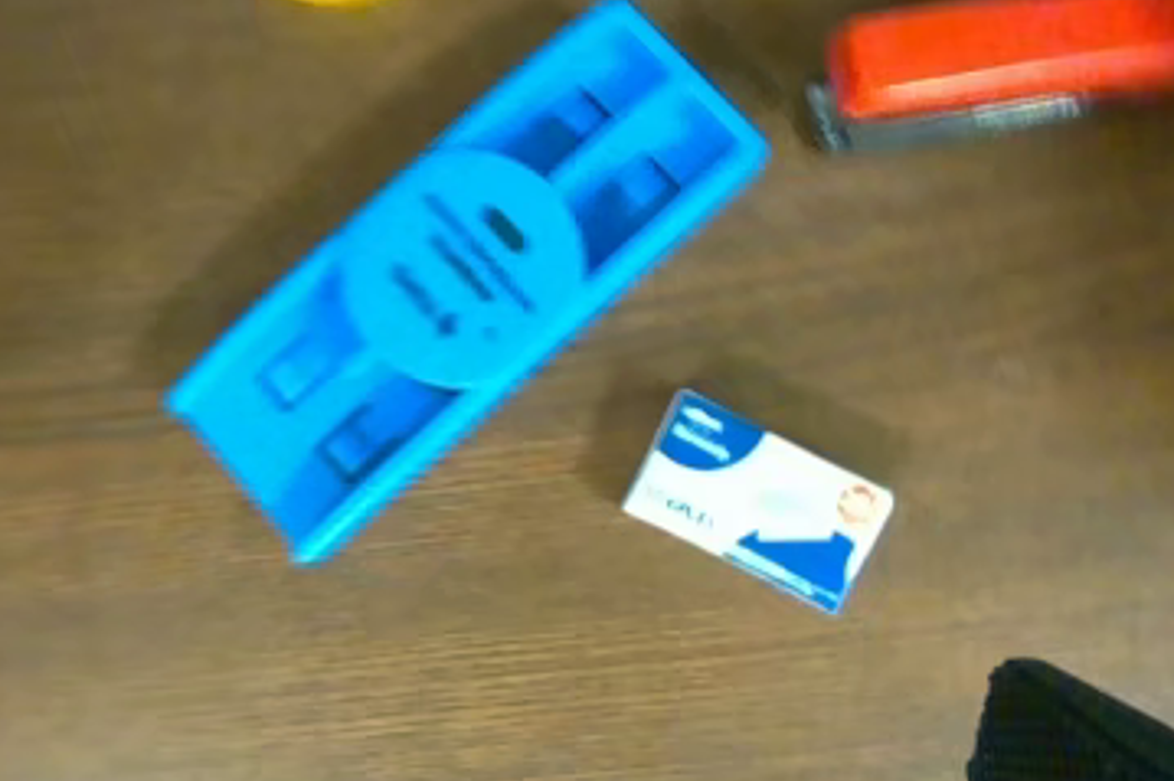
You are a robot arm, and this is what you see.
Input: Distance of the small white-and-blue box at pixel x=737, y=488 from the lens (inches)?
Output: I'd say 9.3 inches.
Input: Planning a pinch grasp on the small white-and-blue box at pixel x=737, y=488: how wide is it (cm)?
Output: About 2.9 centimetres, judging by the image.
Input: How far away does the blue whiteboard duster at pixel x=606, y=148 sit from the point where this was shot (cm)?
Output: Approximately 24.1 centimetres.
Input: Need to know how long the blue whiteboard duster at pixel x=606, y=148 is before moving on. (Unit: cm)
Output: Approximately 14.2 centimetres.
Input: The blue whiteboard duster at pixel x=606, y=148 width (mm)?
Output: I'd say 53 millimetres.
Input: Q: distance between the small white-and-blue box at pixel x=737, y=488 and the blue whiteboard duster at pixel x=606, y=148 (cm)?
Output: It comes to 8.2 centimetres.
